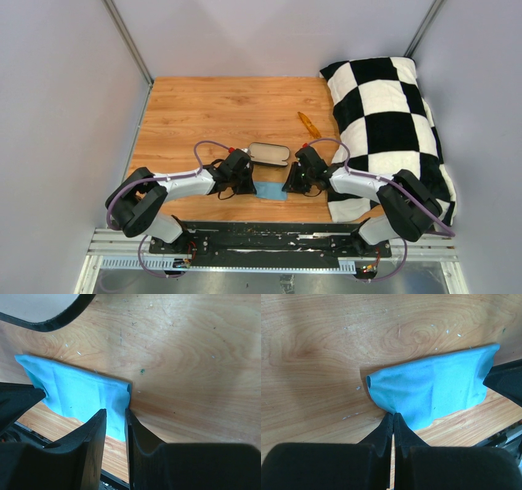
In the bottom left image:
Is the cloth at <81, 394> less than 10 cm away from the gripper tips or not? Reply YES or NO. YES
